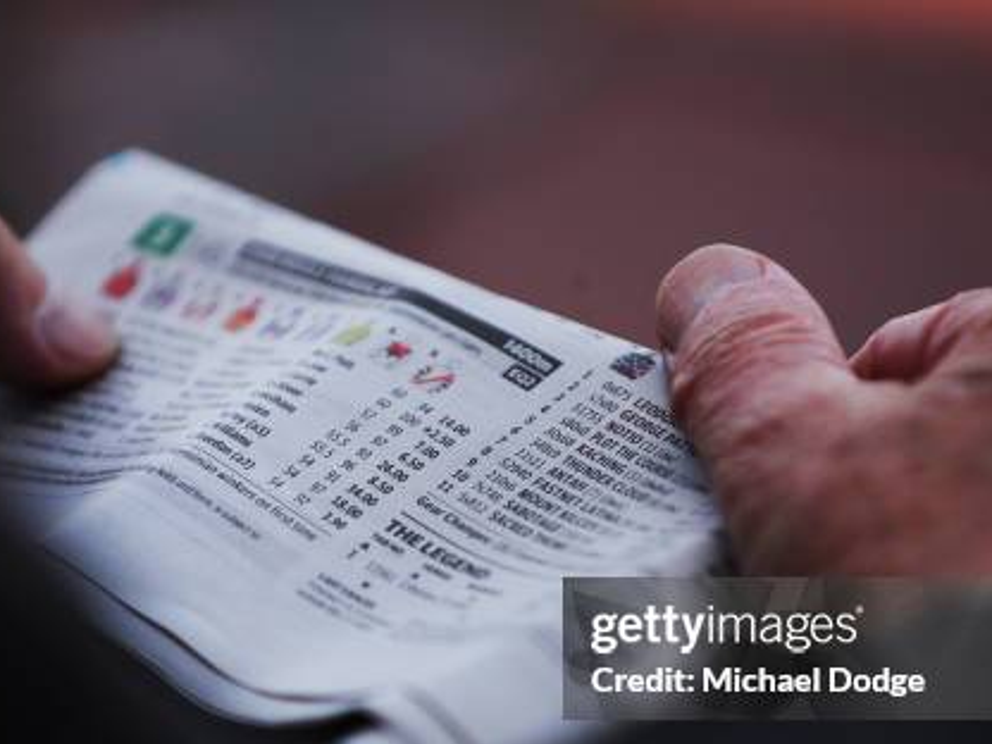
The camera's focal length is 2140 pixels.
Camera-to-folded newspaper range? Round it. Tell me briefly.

About 47 centimetres from the camera.

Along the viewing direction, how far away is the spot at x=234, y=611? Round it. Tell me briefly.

About 44 centimetres.

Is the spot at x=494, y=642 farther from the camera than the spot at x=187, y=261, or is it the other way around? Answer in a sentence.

My answer is the spot at x=187, y=261.

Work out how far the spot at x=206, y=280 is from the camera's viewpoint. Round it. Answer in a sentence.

It's about 55 centimetres away.

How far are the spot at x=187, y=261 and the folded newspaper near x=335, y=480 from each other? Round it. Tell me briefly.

About 12 centimetres apart.

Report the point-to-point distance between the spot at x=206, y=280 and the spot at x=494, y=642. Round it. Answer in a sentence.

It's about 17 centimetres.

